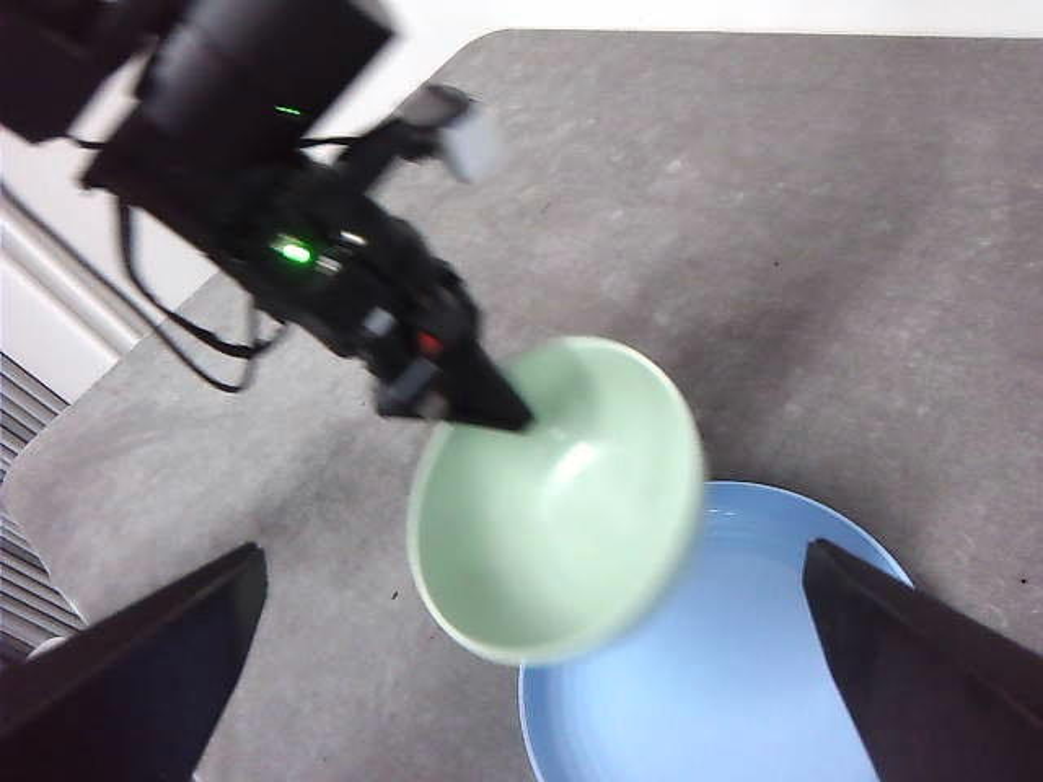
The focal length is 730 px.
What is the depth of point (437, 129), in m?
0.288
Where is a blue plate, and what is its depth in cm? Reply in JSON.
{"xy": [719, 691], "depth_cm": 36.8}
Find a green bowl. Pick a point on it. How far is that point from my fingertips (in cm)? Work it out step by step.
Where the fingertips would meet: at (540, 564), depth ~ 12.3 cm
Green bowl: at (551, 530), depth ~ 35.5 cm
Forward = object depth - fingertip depth = 35.5 - 12.3 = 23.2 cm
Right of the fingertips ~ 0.7 cm
Down from the fingertips ~ 3.9 cm
Distance = sqrt(forward**2 + right**2 + down**2) = sqrt(23.2**2 + 0.7**2 + 3.9**2) = 23.5 cm
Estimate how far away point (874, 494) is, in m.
0.407
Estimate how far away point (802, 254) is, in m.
0.539
